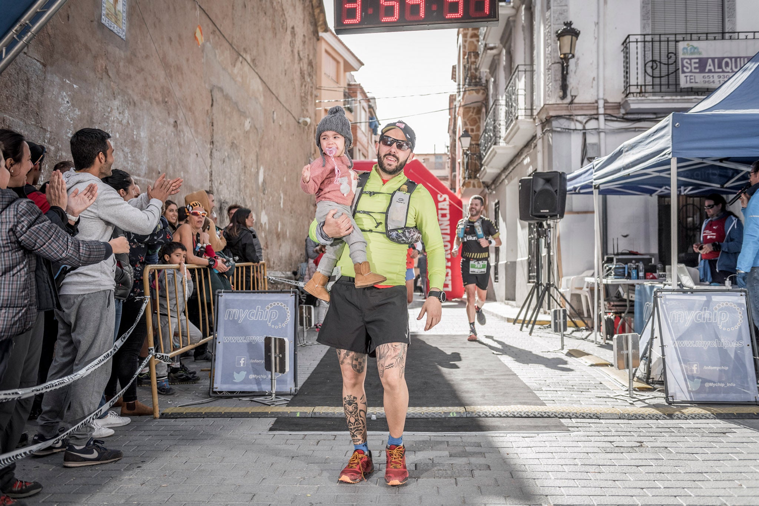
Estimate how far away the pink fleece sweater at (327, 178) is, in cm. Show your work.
Endpoints: (300, 182), (356, 182)
Real size ≈ 33.2 cm
Apparent size = 356 - 300 = 56 px
Focal length ≈ 600 px
Depth = focal length · real size / apparent size = 600 · 33.2 / 56 = 355.7 cm
